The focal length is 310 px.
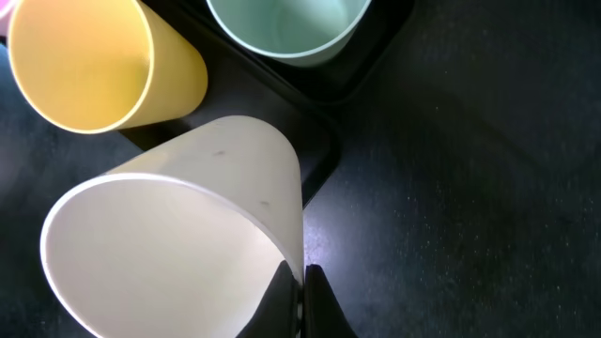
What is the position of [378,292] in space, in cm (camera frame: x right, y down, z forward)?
(6.1, 9.3, 23.8)

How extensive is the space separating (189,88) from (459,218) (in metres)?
0.206

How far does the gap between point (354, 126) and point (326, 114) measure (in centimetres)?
2.2

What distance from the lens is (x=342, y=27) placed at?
0.688 ft

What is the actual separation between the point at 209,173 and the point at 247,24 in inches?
5.43

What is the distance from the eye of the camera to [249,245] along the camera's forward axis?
5.28 inches

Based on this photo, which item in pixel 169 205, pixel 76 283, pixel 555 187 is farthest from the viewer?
pixel 555 187

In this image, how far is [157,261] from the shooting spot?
0.116m

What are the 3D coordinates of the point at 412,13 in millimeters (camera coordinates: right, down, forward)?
(74, -106, 203)

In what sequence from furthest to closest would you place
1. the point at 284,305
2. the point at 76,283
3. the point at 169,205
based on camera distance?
the point at 169,205, the point at 76,283, the point at 284,305

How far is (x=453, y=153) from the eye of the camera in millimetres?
214

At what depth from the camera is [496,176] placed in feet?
0.696

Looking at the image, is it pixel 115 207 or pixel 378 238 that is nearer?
pixel 115 207

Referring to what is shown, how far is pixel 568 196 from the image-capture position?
0.682 ft

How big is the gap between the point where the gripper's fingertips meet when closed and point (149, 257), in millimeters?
60

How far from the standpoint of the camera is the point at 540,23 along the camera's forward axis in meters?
0.193

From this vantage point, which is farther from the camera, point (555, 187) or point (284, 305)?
point (555, 187)

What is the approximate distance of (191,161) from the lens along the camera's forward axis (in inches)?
3.21

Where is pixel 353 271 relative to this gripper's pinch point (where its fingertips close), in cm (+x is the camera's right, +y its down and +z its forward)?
(4.1, 4.8, 14.1)

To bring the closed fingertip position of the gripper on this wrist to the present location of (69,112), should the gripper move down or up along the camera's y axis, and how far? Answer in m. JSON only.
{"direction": "up", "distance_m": 0.060}

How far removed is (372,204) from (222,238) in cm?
12.8

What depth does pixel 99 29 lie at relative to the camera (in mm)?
176

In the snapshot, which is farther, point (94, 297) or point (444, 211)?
point (444, 211)

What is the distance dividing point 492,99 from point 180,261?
0.213 m

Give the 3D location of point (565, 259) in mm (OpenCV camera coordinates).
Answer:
(187, 61, 215)

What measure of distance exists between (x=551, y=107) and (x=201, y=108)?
0.244m

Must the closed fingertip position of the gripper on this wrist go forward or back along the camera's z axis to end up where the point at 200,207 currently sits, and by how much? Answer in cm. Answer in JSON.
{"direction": "forward", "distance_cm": 3.8}
